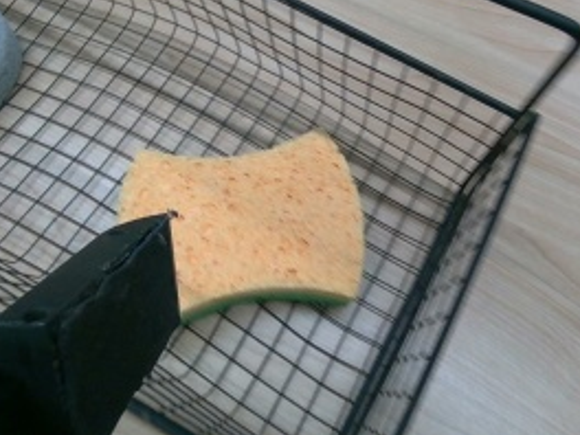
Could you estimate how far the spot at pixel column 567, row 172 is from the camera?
9.2 in.

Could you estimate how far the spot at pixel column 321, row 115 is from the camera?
9.8 in.

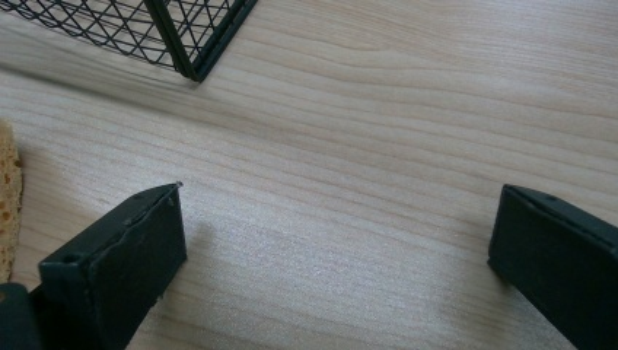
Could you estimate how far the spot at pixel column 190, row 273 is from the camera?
3.7 in.

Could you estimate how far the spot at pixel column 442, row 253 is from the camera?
3.8 in.

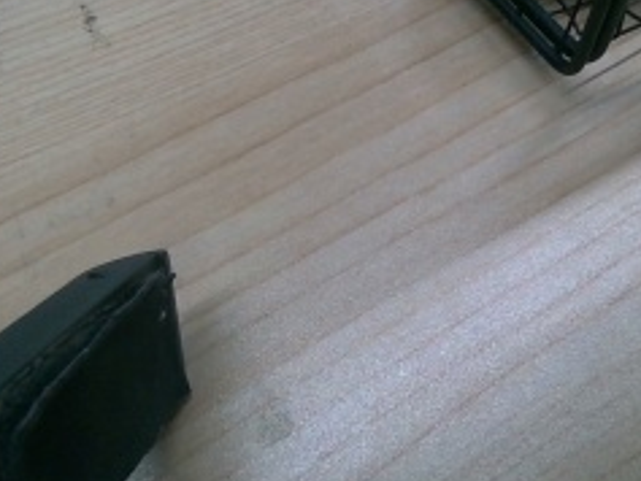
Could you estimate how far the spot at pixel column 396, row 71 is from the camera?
5.0 in.

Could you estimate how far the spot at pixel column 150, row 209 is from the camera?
4.7 in.

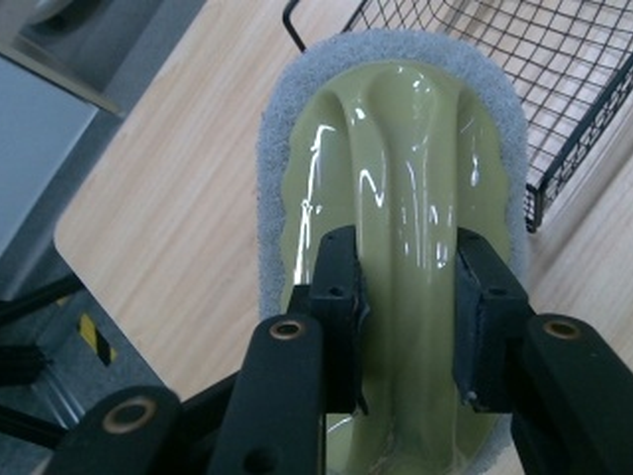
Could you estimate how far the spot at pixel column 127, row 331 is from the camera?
15.3 in.

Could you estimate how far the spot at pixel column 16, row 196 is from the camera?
52.4 in.

